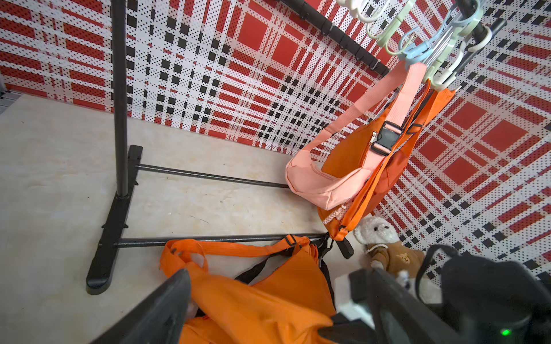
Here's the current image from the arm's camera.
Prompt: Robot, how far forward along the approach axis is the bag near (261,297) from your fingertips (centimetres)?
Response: 9.5

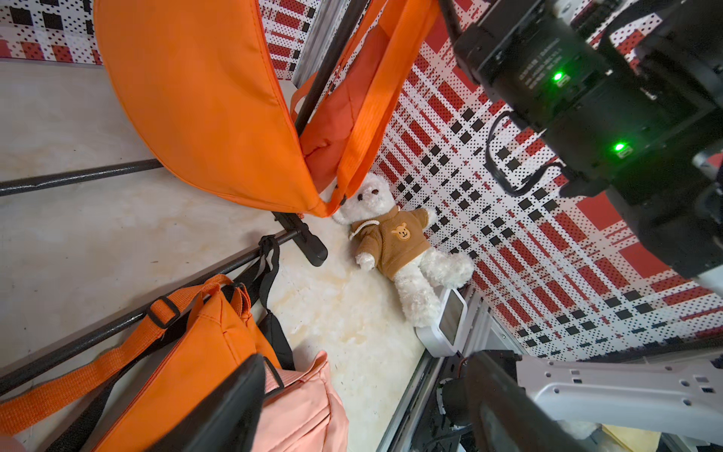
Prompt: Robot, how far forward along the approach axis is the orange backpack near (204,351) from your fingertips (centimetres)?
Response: 11.4

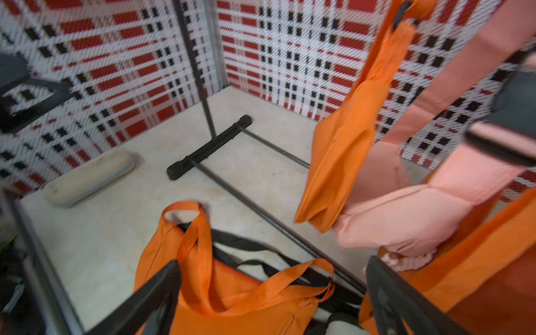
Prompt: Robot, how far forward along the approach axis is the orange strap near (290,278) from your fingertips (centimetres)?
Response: 14.8

